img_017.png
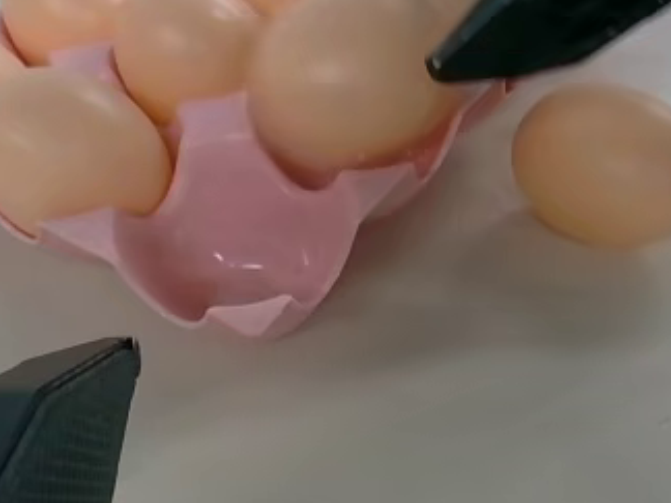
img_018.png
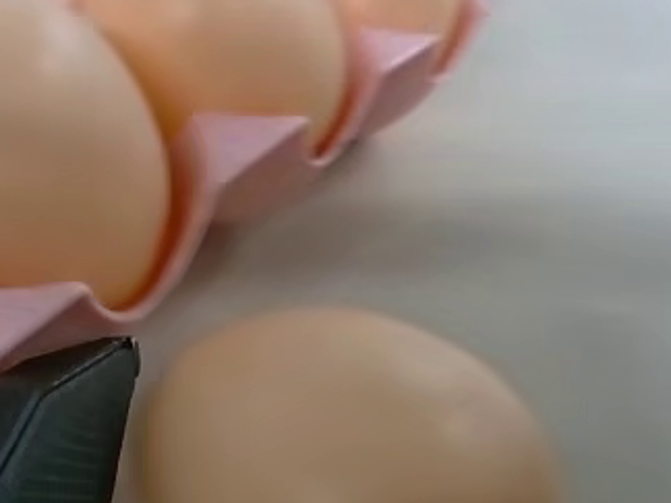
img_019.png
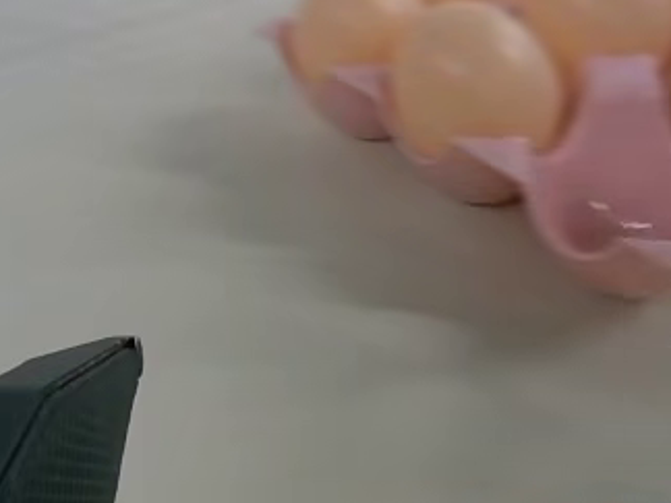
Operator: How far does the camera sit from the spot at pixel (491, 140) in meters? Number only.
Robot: 0.172
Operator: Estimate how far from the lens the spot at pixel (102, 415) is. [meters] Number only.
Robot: 0.088
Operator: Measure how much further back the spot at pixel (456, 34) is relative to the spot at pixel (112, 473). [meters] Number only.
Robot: 0.087
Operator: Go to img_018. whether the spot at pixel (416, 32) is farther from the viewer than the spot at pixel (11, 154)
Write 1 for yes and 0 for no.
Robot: 1
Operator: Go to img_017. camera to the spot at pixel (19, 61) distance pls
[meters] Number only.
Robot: 0.209
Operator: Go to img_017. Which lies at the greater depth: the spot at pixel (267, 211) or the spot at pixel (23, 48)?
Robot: spot at pixel (23, 48)
